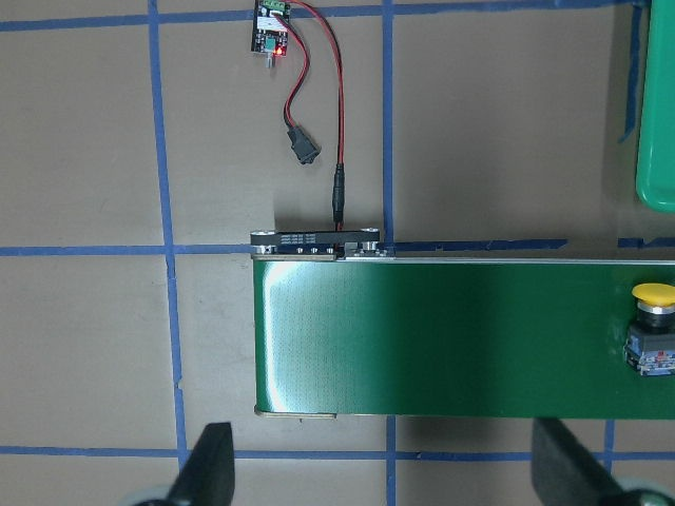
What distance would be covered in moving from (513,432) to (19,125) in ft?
2.079

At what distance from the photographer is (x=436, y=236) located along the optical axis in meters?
0.518

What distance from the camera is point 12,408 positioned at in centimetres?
57.1

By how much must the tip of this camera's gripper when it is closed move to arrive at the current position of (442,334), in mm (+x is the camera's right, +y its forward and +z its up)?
(83, 297, -17)

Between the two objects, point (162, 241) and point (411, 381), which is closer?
point (411, 381)

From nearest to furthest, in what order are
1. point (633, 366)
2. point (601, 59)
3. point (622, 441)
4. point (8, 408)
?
point (633, 366) → point (601, 59) → point (622, 441) → point (8, 408)

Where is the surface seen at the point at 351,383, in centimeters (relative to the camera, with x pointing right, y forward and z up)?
(1.1, 46.8, -12.3)

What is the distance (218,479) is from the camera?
13.0 centimetres

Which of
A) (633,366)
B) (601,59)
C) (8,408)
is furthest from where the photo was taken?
(8,408)

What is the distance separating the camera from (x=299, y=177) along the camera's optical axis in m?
0.517

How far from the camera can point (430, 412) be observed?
0.466 meters

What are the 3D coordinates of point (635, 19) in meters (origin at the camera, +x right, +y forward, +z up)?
(0.291, 0.479, 0.232)

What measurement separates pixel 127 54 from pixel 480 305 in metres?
0.438

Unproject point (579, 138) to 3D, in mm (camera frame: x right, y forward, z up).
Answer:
(243, 497, 118)

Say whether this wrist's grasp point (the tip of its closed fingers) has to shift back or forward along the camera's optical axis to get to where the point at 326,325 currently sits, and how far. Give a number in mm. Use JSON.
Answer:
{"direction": "forward", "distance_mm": 302}

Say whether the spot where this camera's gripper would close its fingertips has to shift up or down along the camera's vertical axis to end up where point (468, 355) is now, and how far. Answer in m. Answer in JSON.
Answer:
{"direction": "down", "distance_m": 0.037}

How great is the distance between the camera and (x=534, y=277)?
446 mm

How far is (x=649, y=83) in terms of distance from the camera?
467mm

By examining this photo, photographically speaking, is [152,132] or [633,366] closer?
[633,366]

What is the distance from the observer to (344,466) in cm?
55.8

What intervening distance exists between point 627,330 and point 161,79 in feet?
1.705

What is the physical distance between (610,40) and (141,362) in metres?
0.600

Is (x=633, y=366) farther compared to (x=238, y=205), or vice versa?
(x=238, y=205)

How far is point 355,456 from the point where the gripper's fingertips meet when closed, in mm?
432

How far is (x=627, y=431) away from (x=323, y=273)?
38.3 cm

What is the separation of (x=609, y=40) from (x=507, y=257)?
0.236 meters

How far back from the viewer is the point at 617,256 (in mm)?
511
